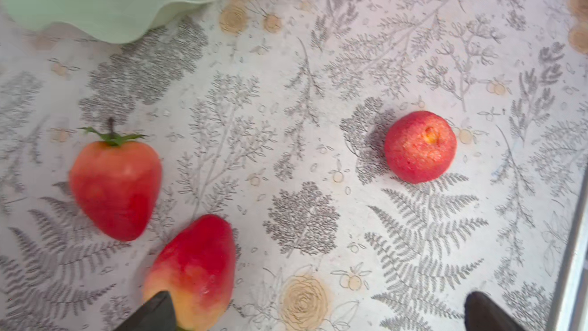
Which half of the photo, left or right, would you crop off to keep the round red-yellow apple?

Left.

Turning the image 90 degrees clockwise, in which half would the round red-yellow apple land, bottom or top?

Bottom.

